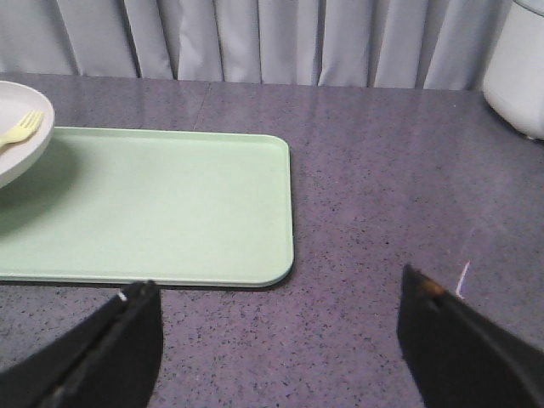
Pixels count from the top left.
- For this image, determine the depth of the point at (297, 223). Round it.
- ~0.44m
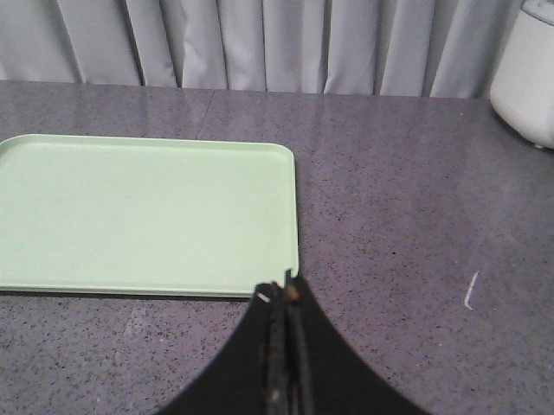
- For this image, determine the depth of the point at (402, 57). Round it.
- ~0.70m
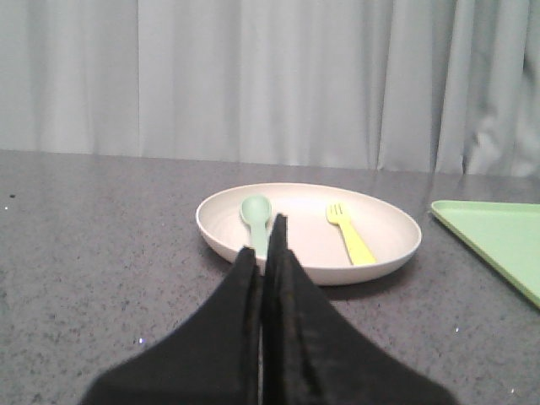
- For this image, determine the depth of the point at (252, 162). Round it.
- ~0.77m
